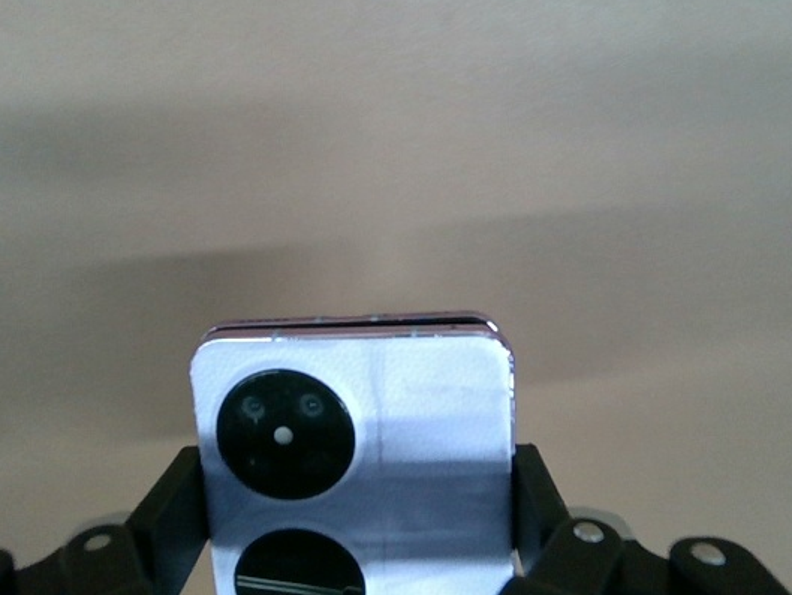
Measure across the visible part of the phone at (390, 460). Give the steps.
Real size ~ 6.9 cm
Edge pixels: (202, 464), (511, 459)
Size in pixels = sqrt((511 - 202)**2 + (464 - 459)**2) = 309 px
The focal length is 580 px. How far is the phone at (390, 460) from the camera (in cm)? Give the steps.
Depth = focal length * real size / size in pixels = 580 * 6.9 / 309 = 13.0 cm
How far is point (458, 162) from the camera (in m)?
0.26
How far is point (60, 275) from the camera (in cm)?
24.8
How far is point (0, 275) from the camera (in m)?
0.24
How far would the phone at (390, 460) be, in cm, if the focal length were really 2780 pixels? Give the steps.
Depth = focal length * real size / size in pixels = 2780 * 6.9 / 309 = 62.1 cm
